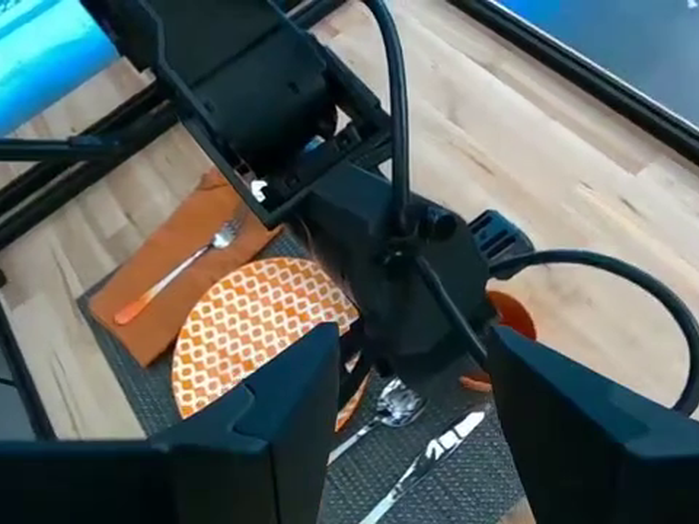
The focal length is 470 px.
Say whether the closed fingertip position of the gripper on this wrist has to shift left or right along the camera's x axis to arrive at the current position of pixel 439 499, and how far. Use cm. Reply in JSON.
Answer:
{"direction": "right", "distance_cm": 6.6}

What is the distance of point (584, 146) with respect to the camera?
0.532 metres

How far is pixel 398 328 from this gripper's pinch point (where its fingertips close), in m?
0.109

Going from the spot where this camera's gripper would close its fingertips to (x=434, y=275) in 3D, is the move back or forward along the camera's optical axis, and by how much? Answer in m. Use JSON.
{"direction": "forward", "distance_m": 0.091}

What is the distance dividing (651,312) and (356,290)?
15.13 inches

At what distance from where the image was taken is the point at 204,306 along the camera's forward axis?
0.529 m

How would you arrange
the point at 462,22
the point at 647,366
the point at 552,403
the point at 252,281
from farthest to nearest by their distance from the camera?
1. the point at 462,22
2. the point at 252,281
3. the point at 647,366
4. the point at 552,403

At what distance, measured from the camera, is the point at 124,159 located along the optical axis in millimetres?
678

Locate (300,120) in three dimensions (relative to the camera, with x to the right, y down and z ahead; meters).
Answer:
(-0.023, -0.068, 0.228)

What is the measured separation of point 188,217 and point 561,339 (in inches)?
17.75

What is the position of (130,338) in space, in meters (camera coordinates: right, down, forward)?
(-0.251, 0.088, 0.550)

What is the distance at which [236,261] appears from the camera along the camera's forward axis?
0.558m

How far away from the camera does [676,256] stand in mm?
460

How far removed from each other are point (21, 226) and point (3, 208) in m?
0.041

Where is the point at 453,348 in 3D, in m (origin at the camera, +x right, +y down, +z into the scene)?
(0.054, 0.045, 0.241)

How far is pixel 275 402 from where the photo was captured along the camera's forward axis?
2.67 inches

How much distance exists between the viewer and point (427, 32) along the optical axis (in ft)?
2.156

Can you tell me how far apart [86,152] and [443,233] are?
0.599 meters

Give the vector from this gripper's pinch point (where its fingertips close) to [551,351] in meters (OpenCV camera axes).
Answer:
(0.022, -0.002, -0.023)

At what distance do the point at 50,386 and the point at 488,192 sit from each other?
55.4 centimetres

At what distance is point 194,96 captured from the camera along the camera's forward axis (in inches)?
8.60

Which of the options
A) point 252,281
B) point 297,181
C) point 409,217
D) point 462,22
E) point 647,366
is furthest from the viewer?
point 462,22

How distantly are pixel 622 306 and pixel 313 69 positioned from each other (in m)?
0.393

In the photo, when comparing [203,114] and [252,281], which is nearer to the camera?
[203,114]

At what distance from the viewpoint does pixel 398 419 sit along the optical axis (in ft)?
1.484

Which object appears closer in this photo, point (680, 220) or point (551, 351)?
point (551, 351)
